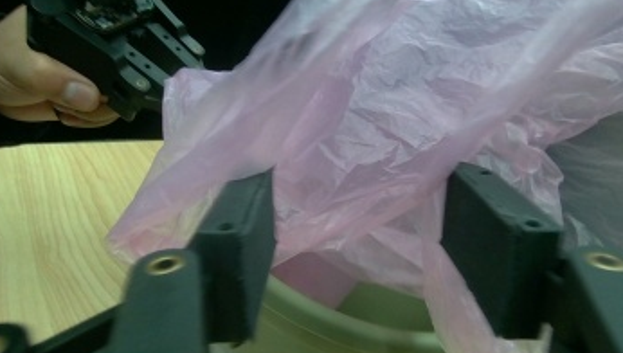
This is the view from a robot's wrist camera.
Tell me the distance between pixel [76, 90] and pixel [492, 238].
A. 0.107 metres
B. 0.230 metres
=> B.
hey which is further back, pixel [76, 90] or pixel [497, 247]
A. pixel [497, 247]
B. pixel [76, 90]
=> B.
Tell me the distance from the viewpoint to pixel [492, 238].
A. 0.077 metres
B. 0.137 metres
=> A.
